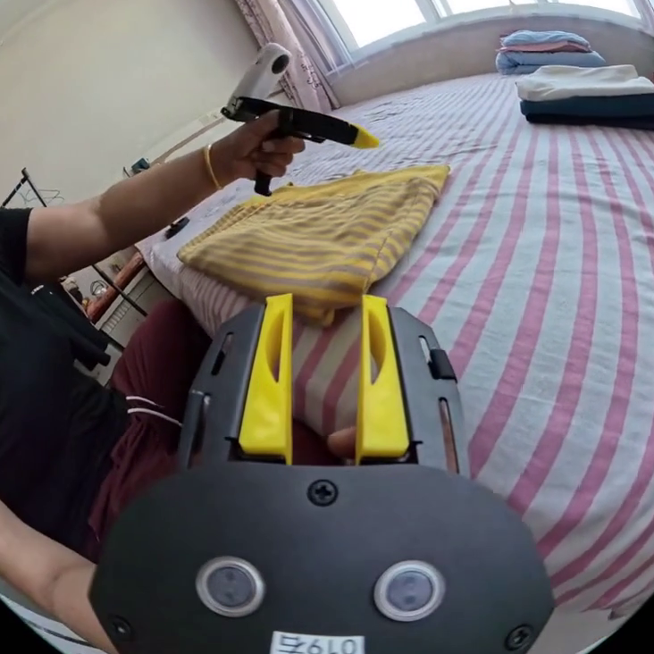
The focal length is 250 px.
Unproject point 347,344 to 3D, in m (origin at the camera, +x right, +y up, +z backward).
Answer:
(0.024, -0.020, -0.288)

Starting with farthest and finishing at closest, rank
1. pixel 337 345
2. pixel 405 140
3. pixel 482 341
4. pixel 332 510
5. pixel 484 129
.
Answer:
pixel 405 140 → pixel 484 129 → pixel 337 345 → pixel 482 341 → pixel 332 510

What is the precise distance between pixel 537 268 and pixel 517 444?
0.601 feet

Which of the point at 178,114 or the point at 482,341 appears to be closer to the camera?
the point at 482,341

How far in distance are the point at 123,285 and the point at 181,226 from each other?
28.81 inches

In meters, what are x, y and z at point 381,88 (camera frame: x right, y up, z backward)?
(0.642, 2.657, -1.952)

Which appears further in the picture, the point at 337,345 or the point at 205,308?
the point at 205,308

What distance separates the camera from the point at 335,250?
0.372 metres

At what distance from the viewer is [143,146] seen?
1.721m

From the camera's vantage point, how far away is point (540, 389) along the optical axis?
0.156 meters

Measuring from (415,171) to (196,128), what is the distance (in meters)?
2.857

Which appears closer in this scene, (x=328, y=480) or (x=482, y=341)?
(x=328, y=480)

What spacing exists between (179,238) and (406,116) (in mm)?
1544

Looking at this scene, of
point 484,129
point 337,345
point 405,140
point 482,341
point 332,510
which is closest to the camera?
point 332,510

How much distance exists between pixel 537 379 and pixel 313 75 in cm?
366.1

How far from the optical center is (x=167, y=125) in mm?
1781

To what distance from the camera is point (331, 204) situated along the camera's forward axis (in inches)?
21.91

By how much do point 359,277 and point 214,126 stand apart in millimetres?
3070

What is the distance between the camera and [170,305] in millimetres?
864

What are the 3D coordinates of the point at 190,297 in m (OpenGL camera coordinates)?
(-0.441, 0.089, -0.734)

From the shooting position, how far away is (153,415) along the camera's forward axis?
0.589m

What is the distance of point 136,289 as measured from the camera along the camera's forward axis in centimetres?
175.4

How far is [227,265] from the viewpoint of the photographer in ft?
1.577
